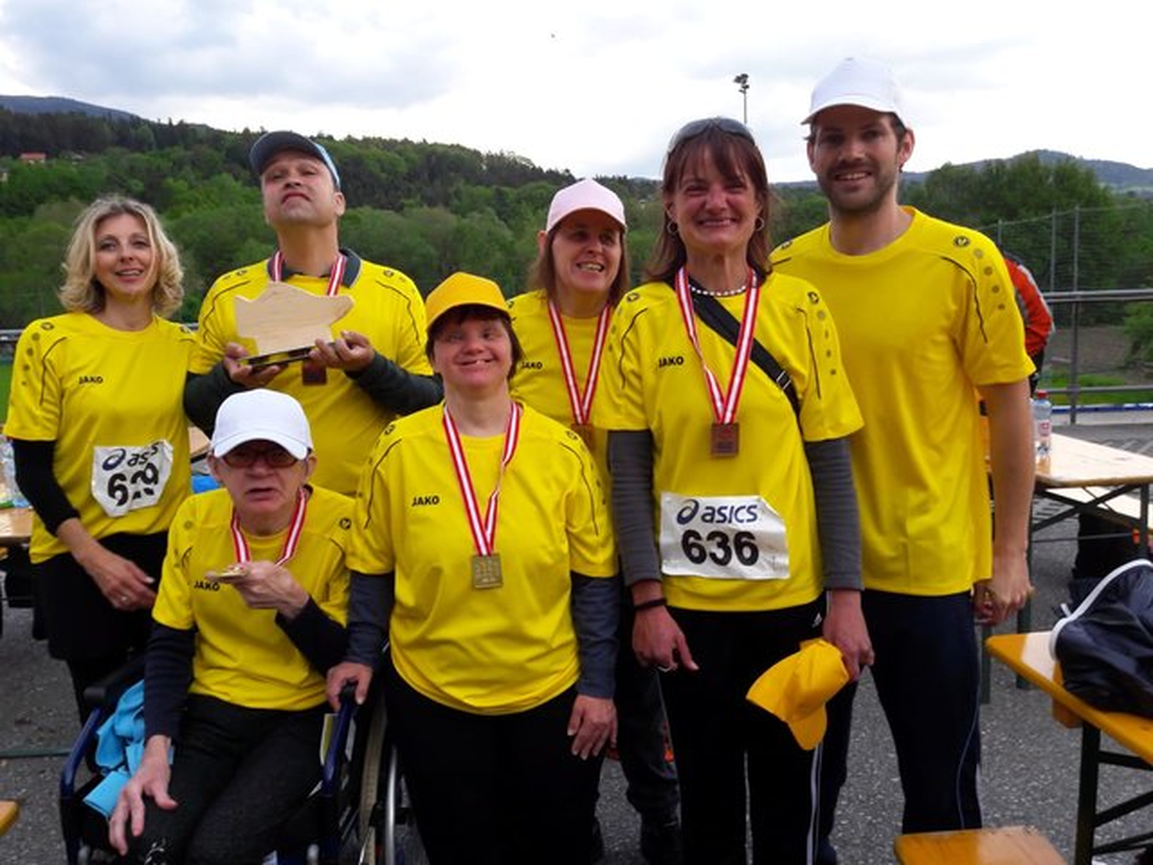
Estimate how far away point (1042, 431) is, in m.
4.285
